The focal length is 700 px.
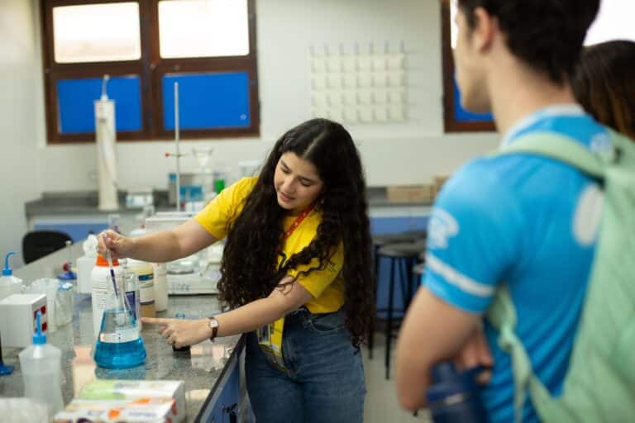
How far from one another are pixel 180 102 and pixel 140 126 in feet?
1.20

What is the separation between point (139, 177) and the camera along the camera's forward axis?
5.32m

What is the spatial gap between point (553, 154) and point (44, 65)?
5.17 metres

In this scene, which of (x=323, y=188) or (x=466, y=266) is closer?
(x=466, y=266)

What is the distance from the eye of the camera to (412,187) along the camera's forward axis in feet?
16.4

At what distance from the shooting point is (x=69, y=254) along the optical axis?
122 inches

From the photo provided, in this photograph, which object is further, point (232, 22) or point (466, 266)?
point (232, 22)

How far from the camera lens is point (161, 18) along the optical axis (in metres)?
5.23

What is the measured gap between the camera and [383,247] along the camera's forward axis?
13.9 feet

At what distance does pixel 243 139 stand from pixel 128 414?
4.10 metres

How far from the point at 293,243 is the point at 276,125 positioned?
11.2ft

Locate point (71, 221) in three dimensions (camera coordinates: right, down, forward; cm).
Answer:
(-176, 7, 504)

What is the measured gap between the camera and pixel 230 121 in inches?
207

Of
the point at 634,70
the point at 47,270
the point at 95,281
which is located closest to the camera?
the point at 634,70

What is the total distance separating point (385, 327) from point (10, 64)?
10.6ft

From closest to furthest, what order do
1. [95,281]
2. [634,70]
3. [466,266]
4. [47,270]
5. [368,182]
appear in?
[466,266] < [634,70] < [95,281] < [47,270] < [368,182]

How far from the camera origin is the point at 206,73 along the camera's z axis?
5.22 metres

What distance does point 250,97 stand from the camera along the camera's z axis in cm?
522

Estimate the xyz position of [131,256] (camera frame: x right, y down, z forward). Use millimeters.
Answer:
(-521, 126, 1964)

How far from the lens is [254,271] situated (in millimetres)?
1946

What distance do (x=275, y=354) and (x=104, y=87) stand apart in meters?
3.80

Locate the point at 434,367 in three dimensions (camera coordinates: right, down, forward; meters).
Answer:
(0.16, 0.21, 0.94)

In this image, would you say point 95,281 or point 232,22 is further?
point 232,22
